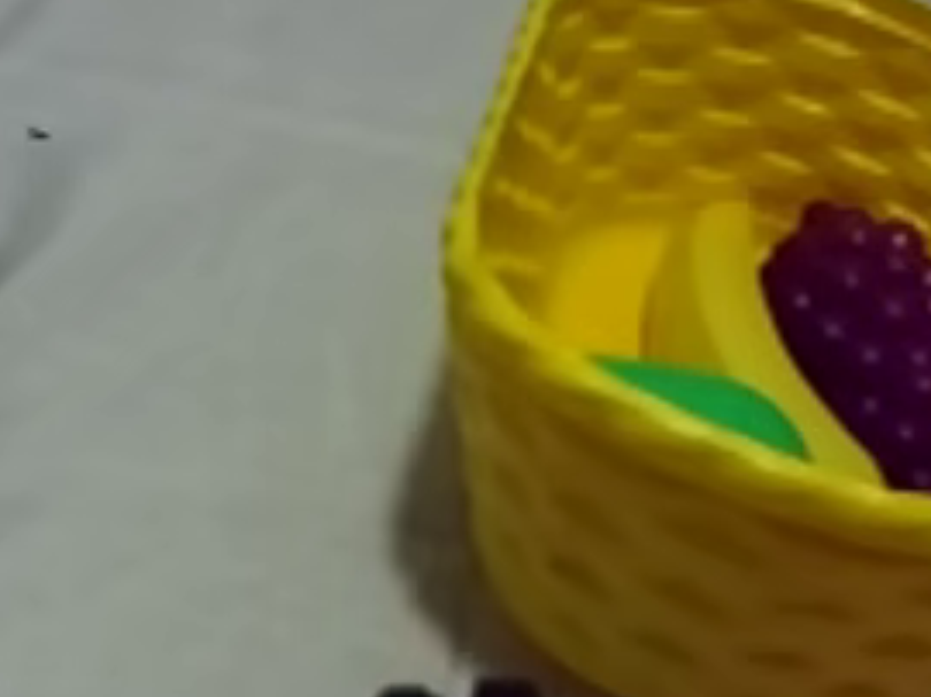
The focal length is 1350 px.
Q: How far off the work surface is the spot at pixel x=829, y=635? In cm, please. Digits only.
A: 6.2
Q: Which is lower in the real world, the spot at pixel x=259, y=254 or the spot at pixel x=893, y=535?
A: spot at pixel x=259, y=254
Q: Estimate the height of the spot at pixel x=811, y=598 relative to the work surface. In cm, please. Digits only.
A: 7.4
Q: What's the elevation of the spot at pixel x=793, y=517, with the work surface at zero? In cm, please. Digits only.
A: 9.9
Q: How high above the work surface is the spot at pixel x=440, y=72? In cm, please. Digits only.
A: 0.0
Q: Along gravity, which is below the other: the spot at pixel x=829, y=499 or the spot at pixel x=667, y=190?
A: spot at pixel x=667, y=190
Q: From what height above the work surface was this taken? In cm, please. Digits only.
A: 27.0
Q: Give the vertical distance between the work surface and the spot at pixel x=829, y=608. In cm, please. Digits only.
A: 7.2
